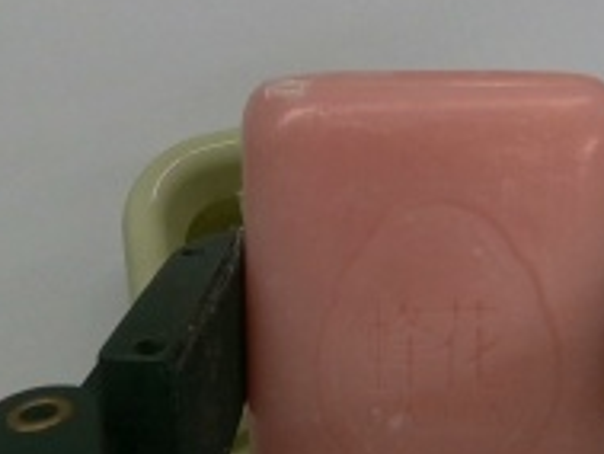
- Between the pink soap bar at (436, 340) and the spot at (199, 452), how far is it? [cm]
- 2.8 cm
- Nearer to camera: the spot at (311, 30), or the pink soap bar at (436, 340)?
- the pink soap bar at (436, 340)
- For this image, determine the depth of the spot at (154, 71). [cm]
- 20.2 cm
- Work out how far the spot at (139, 273) is from the camera's viewpoint. [cm]
- 13.5 cm
